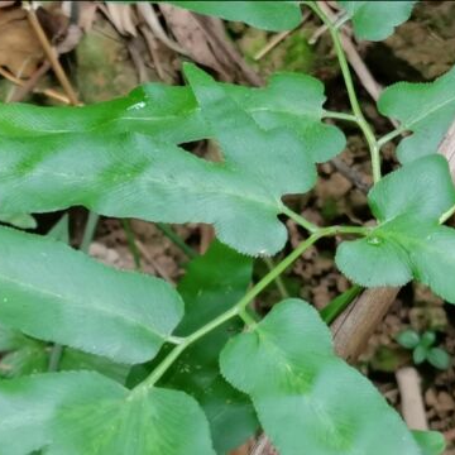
Operator: Can u tell how long the small green plant seen at x=424, y=348 is
Answer in centimetres.
Robot: 1.8 cm
Operator: How far is the twining vine stem seen at x=244, y=301 from me, looking through this camera?
a: 22.4 cm b: 34.5 cm c: 9.4 cm d: 14.5 cm
Robot: b
Operator: Which object lies further away from the lens, the small green plant seen at x=424, y=348 or the dead brown leaf seen at x=8, y=42?
a: the small green plant b: the dead brown leaf
Robot: b
